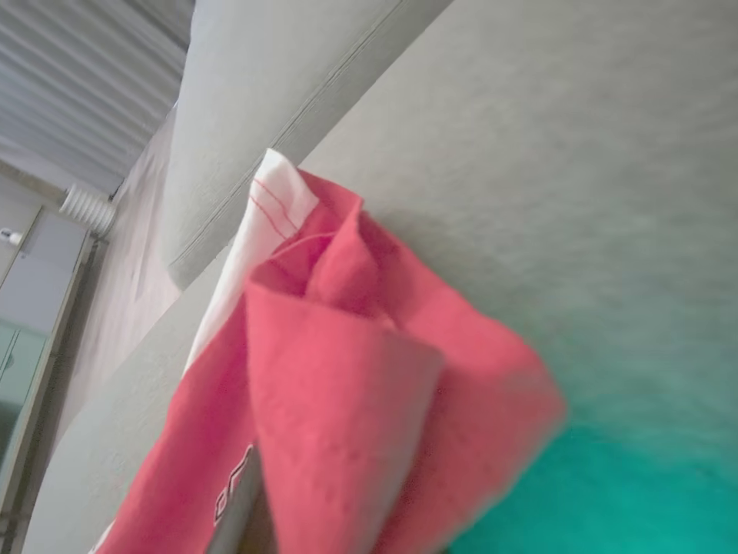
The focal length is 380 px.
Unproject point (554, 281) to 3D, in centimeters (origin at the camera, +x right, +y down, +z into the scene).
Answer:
(4.5, 0.1, 9.9)

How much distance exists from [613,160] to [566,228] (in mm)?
20

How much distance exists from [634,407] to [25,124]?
433.7cm

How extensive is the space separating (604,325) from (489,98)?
0.094 metres

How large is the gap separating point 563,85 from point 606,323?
7.8 cm

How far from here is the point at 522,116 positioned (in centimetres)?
13.1

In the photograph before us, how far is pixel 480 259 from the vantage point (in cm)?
11.5

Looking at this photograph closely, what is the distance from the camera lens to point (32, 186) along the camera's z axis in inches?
106.27

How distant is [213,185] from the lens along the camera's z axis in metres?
0.447

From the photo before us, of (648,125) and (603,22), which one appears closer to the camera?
(648,125)

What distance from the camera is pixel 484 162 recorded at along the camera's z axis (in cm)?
13.2

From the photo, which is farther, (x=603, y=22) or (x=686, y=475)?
(x=603, y=22)

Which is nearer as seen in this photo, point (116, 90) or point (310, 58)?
point (310, 58)

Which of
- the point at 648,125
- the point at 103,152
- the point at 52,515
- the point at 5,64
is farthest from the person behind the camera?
the point at 103,152

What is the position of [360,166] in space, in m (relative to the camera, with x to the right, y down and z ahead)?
(-0.005, -0.052, 0.186)

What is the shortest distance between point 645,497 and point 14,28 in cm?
408.3

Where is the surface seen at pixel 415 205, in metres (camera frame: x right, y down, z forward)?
(0.017, -0.026, 0.144)

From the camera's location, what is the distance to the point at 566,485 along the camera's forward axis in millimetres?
77

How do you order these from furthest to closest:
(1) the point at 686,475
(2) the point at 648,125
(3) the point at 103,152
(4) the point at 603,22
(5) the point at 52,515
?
(3) the point at 103,152, (5) the point at 52,515, (4) the point at 603,22, (2) the point at 648,125, (1) the point at 686,475

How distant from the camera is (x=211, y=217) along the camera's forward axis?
44.8 cm

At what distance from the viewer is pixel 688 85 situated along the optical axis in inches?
3.92

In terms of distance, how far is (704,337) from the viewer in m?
0.076

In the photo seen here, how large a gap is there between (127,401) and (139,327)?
142.6cm
